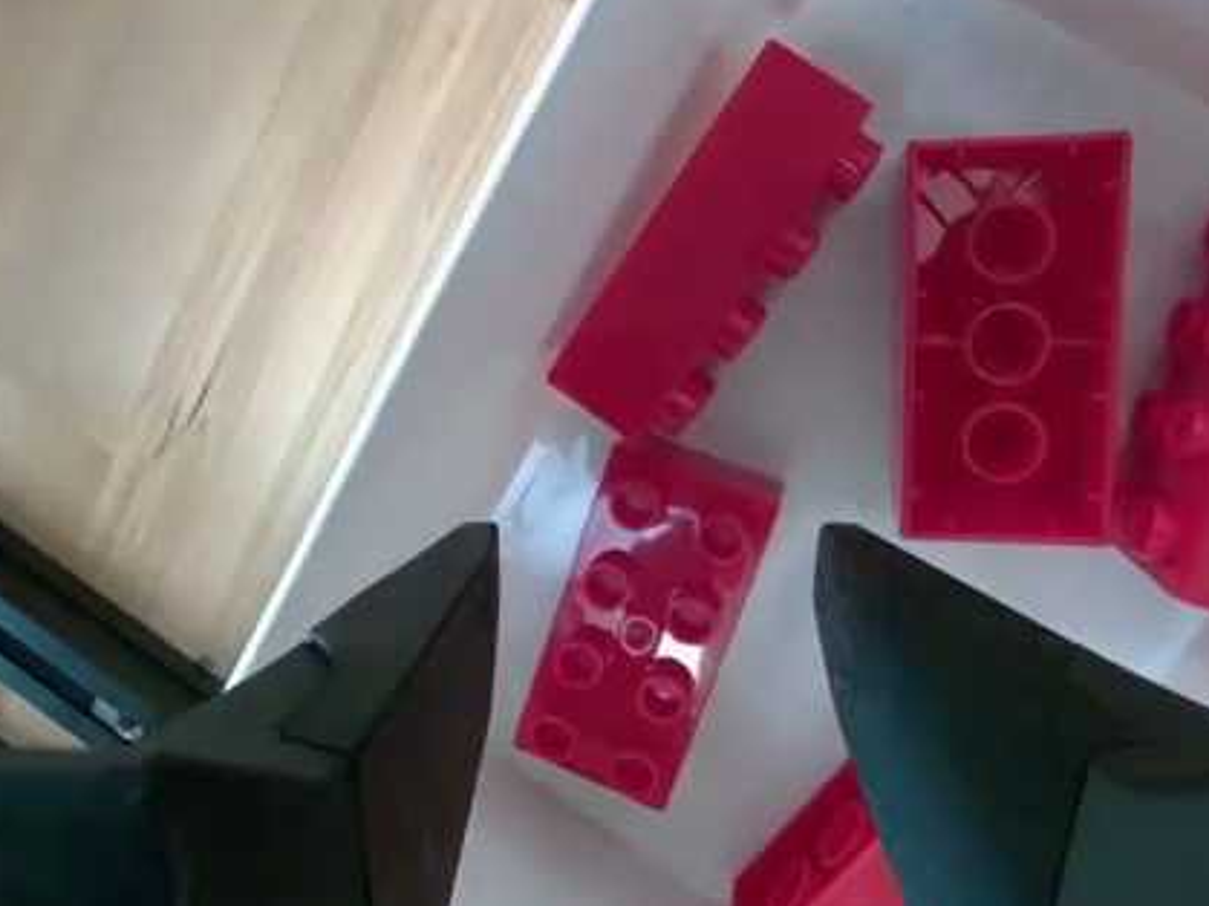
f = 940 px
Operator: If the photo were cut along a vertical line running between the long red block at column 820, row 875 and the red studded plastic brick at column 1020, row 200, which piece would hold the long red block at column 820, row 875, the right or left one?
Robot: left
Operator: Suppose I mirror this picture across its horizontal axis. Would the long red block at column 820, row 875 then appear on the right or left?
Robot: right
